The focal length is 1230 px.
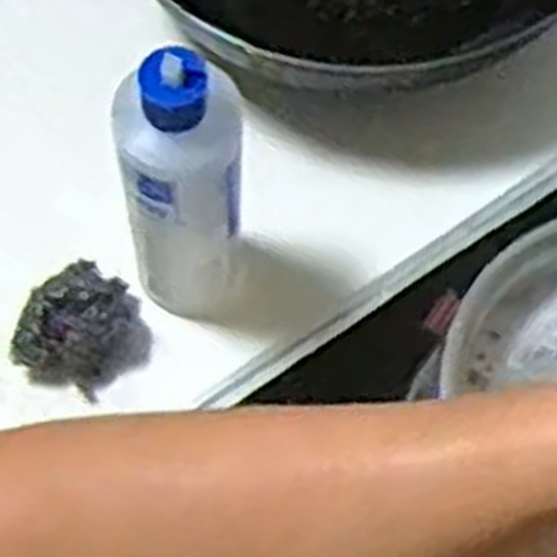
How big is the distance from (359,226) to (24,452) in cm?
50.5

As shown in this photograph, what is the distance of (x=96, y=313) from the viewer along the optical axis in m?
0.712

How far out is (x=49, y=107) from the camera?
93.9 cm

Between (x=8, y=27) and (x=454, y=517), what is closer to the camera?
(x=454, y=517)

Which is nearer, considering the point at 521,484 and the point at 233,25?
the point at 521,484

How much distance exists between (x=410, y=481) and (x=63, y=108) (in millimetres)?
645

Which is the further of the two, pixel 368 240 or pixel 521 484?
pixel 368 240

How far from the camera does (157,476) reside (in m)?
0.372

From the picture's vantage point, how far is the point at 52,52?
0.927m

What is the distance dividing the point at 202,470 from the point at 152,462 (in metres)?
0.016

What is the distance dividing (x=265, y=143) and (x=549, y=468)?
46.8cm

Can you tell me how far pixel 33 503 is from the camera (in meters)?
0.375

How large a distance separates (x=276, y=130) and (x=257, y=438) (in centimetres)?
44.5

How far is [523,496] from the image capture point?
1.160ft

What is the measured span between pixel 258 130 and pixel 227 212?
14.1cm

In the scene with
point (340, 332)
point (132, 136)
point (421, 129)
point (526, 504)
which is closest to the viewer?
point (526, 504)

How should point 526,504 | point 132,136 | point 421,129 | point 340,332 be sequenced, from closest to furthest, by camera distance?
1. point 526,504
2. point 132,136
3. point 340,332
4. point 421,129

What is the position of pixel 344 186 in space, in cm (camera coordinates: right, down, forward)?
(4.4, -6.1, 84.0)

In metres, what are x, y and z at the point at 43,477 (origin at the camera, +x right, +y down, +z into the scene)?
(-0.073, 0.062, 0.378)

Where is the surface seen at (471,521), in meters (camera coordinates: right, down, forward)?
(0.056, 0.070, 0.356)

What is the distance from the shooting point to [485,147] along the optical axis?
868mm

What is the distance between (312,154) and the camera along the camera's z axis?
816 mm

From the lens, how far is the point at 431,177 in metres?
0.862
